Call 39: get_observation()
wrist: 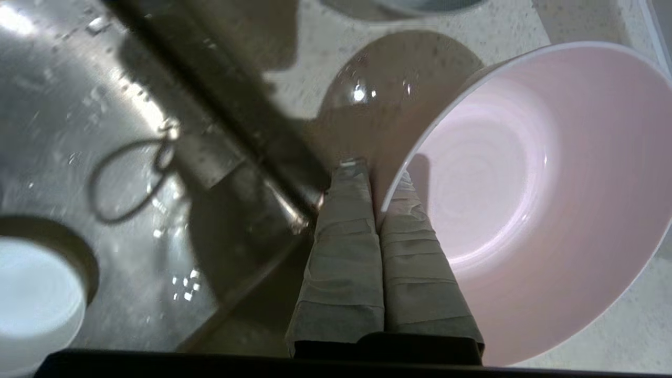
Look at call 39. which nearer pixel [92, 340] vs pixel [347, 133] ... Pixel [347, 133]
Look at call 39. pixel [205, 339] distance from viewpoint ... 0.36m
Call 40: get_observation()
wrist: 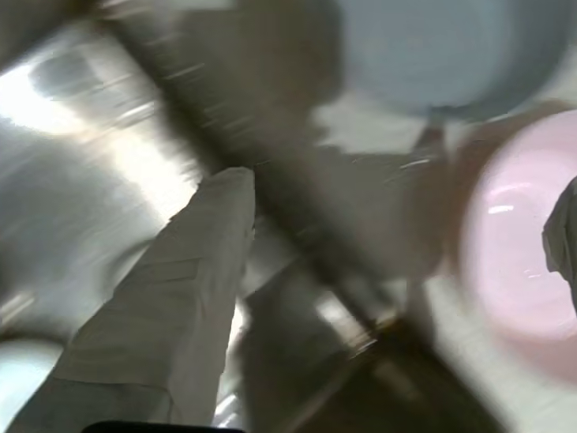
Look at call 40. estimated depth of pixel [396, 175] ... 0.26m
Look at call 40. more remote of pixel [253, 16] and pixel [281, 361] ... Pixel [281, 361]
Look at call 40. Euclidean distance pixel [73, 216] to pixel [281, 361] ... 0.21m
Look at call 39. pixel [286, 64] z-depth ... 0.18m
